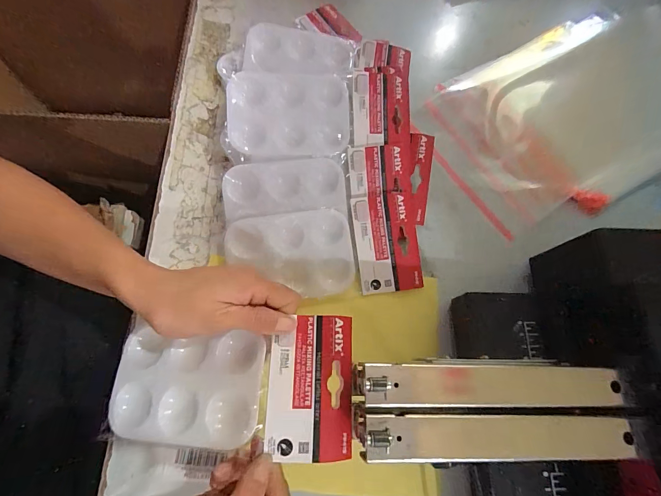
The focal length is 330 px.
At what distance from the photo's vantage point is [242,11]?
1.460ft

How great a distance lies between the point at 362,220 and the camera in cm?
33.5

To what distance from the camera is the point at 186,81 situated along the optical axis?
0.405m

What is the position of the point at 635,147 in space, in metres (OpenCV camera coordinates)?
(0.380, -0.126, 0.406)

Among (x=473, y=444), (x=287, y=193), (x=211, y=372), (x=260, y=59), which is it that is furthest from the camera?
(x=260, y=59)

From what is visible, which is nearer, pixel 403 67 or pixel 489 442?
pixel 489 442

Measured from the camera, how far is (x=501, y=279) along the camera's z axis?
1.119ft

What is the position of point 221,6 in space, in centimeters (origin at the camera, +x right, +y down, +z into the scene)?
(-14.8, -33.0, 44.5)

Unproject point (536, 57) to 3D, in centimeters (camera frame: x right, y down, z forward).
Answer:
(28.6, -26.4, 45.2)

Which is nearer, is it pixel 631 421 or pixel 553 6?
pixel 631 421

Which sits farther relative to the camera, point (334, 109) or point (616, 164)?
point (616, 164)

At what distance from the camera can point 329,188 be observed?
1.106ft

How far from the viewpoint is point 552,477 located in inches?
9.88

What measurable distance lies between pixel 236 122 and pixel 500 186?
11.92 inches

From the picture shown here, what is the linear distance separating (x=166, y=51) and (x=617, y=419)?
3.176 ft

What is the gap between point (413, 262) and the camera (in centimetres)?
33.7

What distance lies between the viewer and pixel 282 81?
1.123 ft

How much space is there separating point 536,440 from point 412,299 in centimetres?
15.2

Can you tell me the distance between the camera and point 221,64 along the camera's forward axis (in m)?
0.404

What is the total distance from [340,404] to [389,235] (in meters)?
0.169

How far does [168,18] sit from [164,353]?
29.12 inches

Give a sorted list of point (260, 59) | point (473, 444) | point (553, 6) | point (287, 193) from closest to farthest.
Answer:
point (473, 444)
point (287, 193)
point (260, 59)
point (553, 6)

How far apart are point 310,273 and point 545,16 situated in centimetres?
60.5
